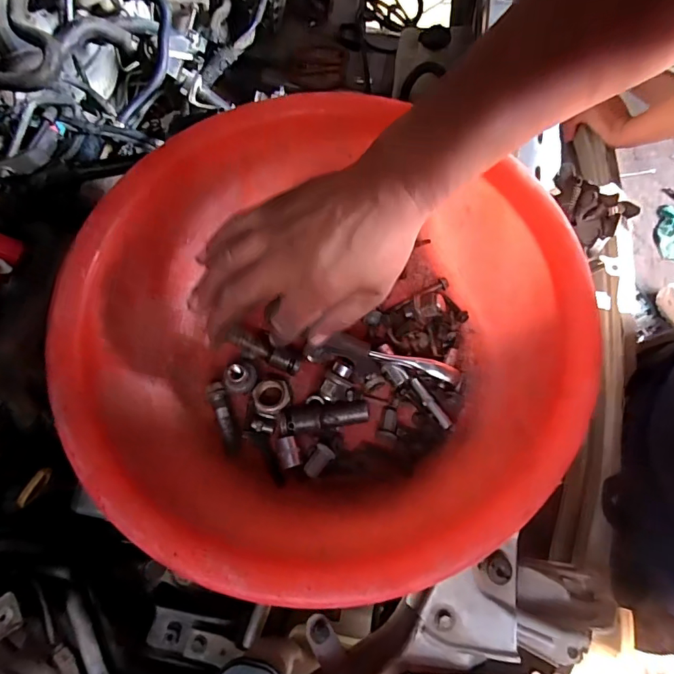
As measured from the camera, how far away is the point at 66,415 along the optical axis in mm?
282

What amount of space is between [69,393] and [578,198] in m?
0.512

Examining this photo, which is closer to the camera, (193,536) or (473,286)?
(193,536)

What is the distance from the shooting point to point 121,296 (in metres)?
0.358

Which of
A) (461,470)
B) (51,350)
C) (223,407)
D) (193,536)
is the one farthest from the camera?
(223,407)

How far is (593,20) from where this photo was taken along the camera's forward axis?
267 mm

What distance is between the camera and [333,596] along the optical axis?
24.9 cm

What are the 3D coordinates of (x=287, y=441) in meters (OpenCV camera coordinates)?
(-0.041, 0.087, 0.374)

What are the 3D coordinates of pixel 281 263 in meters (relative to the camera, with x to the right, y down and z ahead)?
(-0.037, -0.049, 0.300)

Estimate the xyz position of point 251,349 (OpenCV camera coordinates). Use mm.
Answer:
(-76, 11, 400)

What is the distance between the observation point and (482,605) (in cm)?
35.0

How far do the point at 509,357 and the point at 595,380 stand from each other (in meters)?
0.089

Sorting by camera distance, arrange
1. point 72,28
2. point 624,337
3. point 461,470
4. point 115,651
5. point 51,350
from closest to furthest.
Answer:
point 51,350 < point 461,470 < point 115,651 < point 72,28 < point 624,337

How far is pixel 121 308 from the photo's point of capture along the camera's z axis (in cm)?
36.1

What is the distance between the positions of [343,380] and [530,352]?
151 millimetres

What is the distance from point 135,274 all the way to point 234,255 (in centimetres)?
11.0

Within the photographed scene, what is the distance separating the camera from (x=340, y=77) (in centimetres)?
78.8

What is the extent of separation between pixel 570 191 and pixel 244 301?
392mm

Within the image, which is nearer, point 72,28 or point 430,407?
point 430,407

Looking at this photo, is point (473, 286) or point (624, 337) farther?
point (624, 337)

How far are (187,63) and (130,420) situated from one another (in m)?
0.522

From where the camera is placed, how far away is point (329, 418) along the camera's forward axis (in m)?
0.383

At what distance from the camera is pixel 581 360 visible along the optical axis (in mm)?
295
